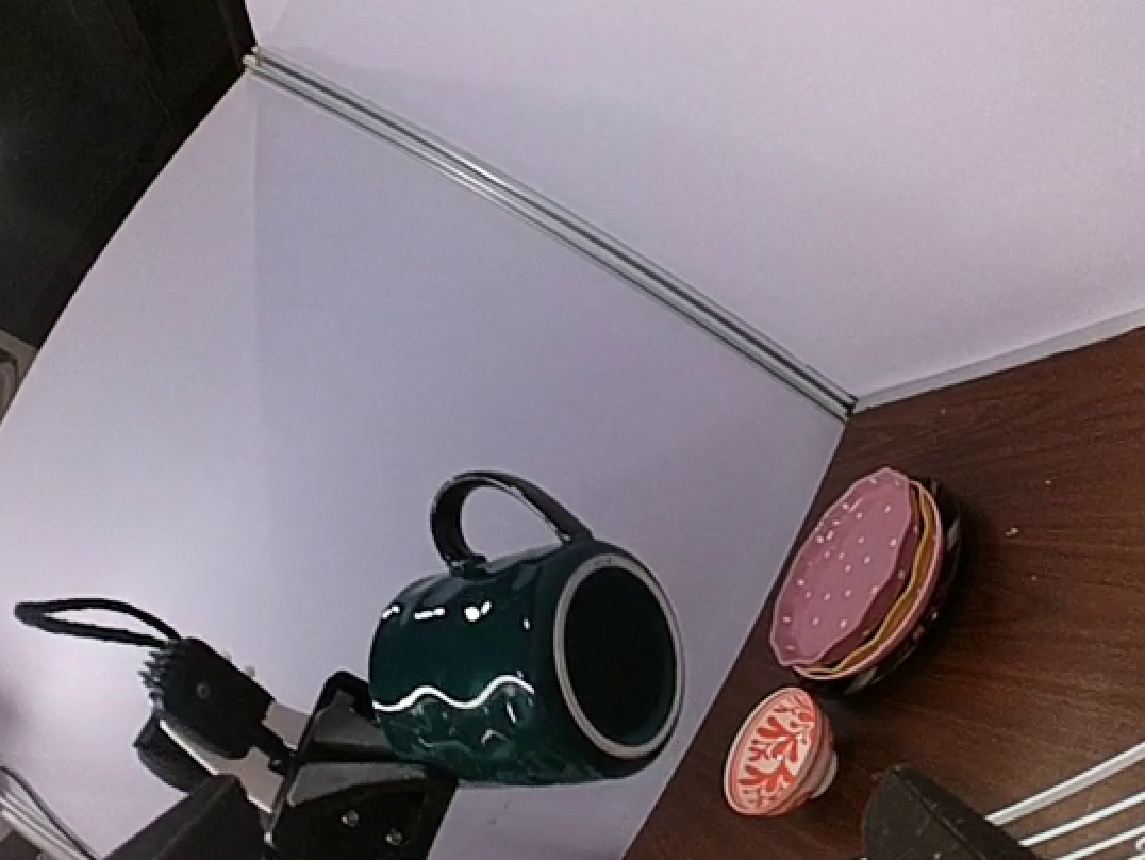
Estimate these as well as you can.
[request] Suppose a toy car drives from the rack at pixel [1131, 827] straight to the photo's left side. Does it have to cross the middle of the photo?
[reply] yes
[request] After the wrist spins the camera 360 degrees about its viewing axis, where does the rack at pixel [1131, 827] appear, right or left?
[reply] right
